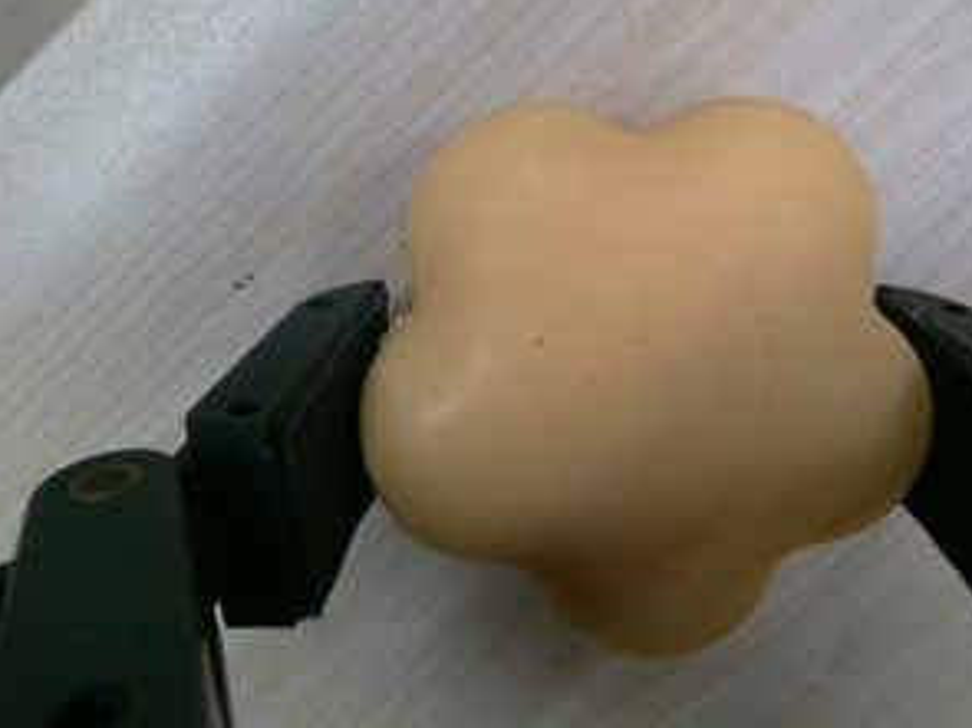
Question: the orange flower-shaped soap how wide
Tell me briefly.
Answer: From the image, the width of the orange flower-shaped soap is estimated at 5.8 cm.

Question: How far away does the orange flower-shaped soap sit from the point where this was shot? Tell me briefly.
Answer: The orange flower-shaped soap has a depth from the camera of 6.7 cm.

